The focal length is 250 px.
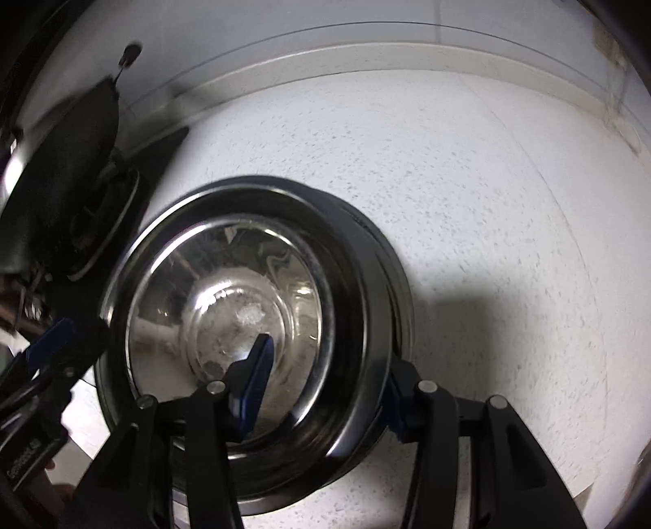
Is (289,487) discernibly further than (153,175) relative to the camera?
No

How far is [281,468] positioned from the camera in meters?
0.077

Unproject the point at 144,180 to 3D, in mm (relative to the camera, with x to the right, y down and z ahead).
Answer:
(-255, -134, 273)

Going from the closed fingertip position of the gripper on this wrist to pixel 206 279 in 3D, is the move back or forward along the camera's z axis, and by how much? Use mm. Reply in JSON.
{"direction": "forward", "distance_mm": 35}

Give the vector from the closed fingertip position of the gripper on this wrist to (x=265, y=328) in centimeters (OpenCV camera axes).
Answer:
(-3.6, -0.3, 2.1)

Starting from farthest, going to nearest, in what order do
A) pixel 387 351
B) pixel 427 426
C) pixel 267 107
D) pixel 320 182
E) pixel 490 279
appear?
pixel 267 107, pixel 320 182, pixel 490 279, pixel 387 351, pixel 427 426

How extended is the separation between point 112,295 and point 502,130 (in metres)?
0.383

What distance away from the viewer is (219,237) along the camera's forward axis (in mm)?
155

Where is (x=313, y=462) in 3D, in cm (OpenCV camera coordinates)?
(-0.3, 7.0, 7.3)

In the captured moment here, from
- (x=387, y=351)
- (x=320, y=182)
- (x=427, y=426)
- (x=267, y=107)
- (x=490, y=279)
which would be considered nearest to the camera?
(x=427, y=426)

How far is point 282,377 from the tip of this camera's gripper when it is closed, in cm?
3.4

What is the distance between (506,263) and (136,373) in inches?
10.25

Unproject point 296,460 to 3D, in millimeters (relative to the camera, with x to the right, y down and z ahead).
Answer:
(-10, 75, 79)

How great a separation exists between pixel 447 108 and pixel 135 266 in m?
0.332

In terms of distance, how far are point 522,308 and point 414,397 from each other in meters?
0.105

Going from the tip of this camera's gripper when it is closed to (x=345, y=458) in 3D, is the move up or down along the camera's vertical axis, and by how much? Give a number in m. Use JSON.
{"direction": "down", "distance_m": 0.030}

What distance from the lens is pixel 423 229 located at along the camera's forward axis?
0.504 ft

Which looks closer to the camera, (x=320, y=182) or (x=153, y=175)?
(x=320, y=182)

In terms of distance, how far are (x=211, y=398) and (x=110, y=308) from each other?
13.3cm

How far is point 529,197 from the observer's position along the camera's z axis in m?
0.144

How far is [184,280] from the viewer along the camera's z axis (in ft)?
0.528

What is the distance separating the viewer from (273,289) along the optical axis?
15.4 cm

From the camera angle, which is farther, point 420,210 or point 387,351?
point 420,210

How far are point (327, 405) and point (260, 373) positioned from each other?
30 mm

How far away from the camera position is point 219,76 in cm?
29.0

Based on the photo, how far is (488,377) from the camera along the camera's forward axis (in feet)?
0.355

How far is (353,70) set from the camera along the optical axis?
0.960 feet
